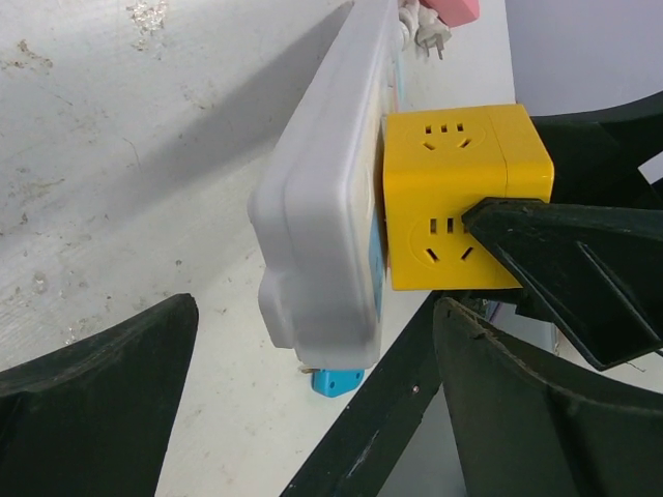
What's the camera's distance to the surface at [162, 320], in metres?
0.122

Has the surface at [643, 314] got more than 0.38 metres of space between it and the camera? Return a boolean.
False

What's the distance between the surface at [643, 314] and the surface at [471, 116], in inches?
4.0

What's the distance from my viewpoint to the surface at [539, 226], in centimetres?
15.5

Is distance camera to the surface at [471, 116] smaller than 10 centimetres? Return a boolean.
False

